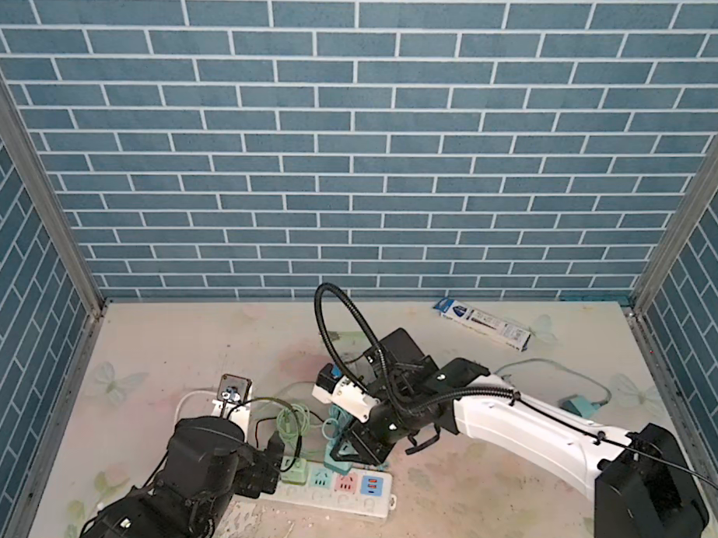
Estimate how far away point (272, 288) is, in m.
1.26
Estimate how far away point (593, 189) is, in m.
1.07
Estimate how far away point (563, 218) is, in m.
1.12
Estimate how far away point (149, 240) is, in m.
1.16
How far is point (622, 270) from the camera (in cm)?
122.7
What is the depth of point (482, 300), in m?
1.27
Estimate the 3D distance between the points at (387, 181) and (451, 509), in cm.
58.9
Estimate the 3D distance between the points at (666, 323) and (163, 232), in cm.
105.3
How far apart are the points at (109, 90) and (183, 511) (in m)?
0.73
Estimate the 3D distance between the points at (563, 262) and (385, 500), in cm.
65.1
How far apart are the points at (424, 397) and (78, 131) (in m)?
0.77
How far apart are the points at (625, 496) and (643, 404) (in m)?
0.68
